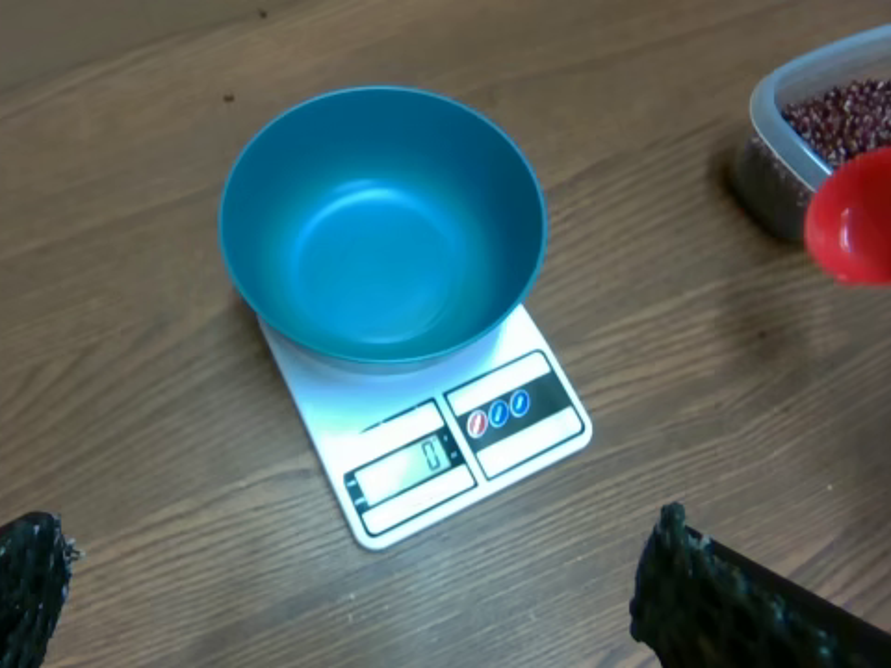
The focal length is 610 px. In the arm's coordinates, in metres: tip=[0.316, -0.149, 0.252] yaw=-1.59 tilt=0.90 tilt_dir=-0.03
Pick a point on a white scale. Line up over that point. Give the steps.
White scale: pixel (429, 435)
Where the gripper would land: (353, 599)
Gap right in the image ≈ 0.042 m
Gap up in the image ≈ 0.087 m
Image right, in the arm's axes = (cos(yaw), sin(yaw)) = (cos(-1.59), sin(-1.59)) = (-0.019, -1.000)
Image up, in the arm's axes = (-sin(yaw), cos(yaw)) = (1.000, -0.019)
Move = gap right × image right + gap up × image up = 0.042 × (-0.019, -1.000) + 0.087 × (1.000, -0.019) = (0.086, -0.044) m
New position = tip + move = (0.316, -0.149) + (0.086, -0.044) = (0.402, -0.193) m
Length of the move = √(0.086² + (-0.044)²) = 0.097 m
Lined up before the move (within 0.02 m)? 0.097 ≥ 0.02, so no
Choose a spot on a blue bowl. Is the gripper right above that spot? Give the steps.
Blue bowl: pixel (385, 216)
Where the gripper would land: (353, 599)
Gap right in the image ≈ 0.017 m
Gap up in the image ≈ 0.220 m
Image right, in the arm's axes = (cos(yaw), sin(yaw)) = (cos(-1.59), sin(-1.59)) = (-0.019, -1.000)
Image up, in the arm's axes = (-sin(yaw), cos(yaw)) = (1.000, -0.019)
Move = gap right × image right + gap up × image up = 0.017 × (-0.019, -1.000) + 0.220 × (1.000, -0.019) = (0.220, -0.021) m
New position = tip + move = (0.316, -0.149) + (0.220, -0.021) = (0.536, -0.170) m
Length of the move = √(0.220² + (-0.021)²) = 0.221 m
Lined up (within 0.02 m)? 0.221 ≥ 0.02, so no
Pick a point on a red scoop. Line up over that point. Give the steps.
Red scoop: pixel (880, 210)
Where the gripper would land: (353, 599)
Gap right in the image ≈ 0.253 m
Gap up in the image ≈ 0.170 m
Image right, in the arm's axes = (cos(yaw), sin(yaw)) = (cos(-1.59), sin(-1.59)) = (-0.019, -1.000)
Image up, in the arm's axes = (-sin(yaw), cos(yaw)) = (1.000, -0.019)
Move = gap right × image right + gap up × image up = 0.253 × (-0.019, -1.000) + 0.170 × (1.000, -0.019) = (0.165, -0.256) m
New position = tip + move = (0.316, -0.149) + (0.165, -0.256) = (0.481, -0.405) m
Length of the move = √(0.165² + (-0.256)²) = 0.305 m
Lined up before the move (within 0.02 m)? 0.305 ≥ 0.02, so no
